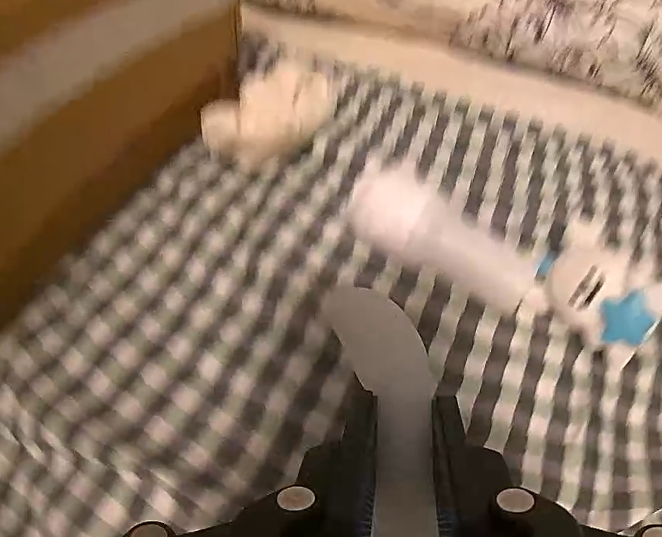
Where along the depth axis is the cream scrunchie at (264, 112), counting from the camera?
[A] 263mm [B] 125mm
[A]
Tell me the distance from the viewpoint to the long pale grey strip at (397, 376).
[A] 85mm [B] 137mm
[B]
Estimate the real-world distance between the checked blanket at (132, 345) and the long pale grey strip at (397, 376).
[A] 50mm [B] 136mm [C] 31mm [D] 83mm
[B]
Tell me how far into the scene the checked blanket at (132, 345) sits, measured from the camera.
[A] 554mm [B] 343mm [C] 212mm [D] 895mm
[C]
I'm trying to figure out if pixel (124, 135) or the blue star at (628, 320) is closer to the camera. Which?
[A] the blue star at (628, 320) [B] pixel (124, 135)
[A]
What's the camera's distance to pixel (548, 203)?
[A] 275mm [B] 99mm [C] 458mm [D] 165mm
[A]
